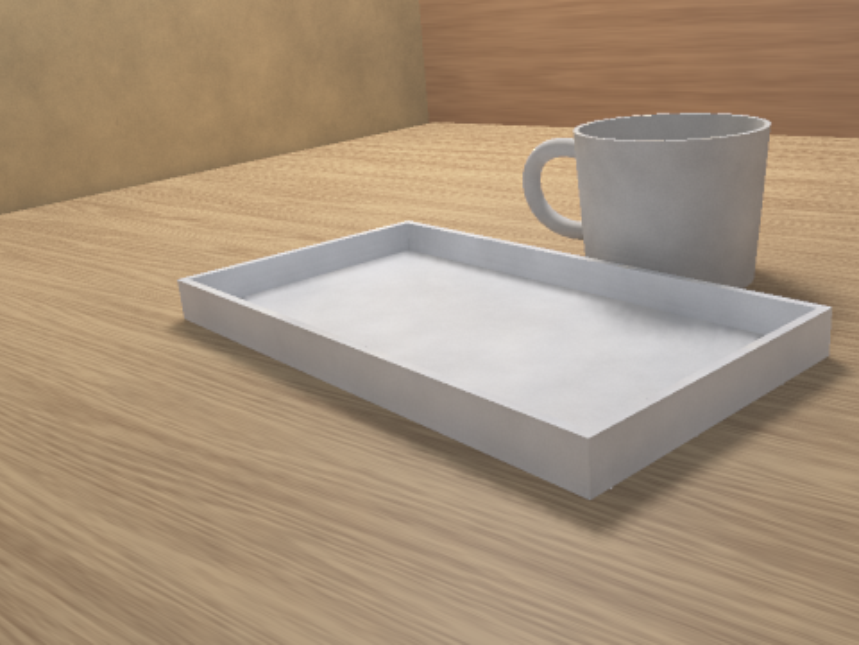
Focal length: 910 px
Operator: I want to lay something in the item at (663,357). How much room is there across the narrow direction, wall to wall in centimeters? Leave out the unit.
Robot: 13.3
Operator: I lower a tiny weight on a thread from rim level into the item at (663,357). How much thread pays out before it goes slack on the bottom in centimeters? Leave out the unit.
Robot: 1.6
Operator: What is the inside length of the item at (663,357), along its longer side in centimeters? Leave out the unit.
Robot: 25.1
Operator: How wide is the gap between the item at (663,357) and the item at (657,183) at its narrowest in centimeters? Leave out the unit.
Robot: 0.9
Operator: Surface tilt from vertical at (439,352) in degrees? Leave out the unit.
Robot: 90
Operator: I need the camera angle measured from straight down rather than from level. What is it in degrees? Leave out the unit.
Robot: 71
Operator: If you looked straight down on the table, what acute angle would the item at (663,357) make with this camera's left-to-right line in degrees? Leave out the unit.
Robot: 50
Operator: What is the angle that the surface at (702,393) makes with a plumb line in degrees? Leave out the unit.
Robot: 0
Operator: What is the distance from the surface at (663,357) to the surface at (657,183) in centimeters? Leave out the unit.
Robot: 9.3
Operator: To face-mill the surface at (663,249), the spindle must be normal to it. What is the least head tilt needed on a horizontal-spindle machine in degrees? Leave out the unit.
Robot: 4
